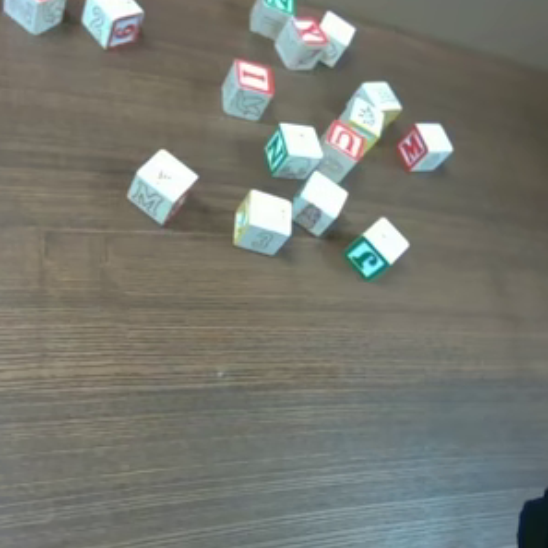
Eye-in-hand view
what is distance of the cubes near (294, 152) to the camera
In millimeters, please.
Close to 432 millimeters.
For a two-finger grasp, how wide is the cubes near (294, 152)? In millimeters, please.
Close to 43 millimeters.
